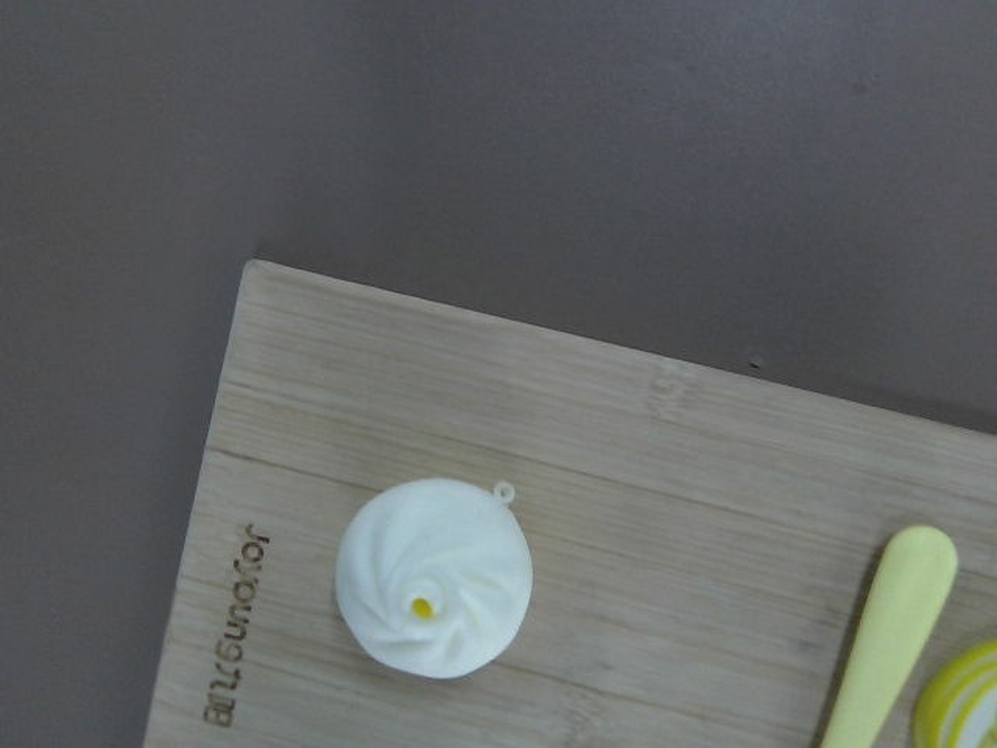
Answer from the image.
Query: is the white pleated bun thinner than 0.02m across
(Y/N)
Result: N
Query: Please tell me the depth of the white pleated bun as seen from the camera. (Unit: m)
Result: It's roughly 0.200m from the lens.
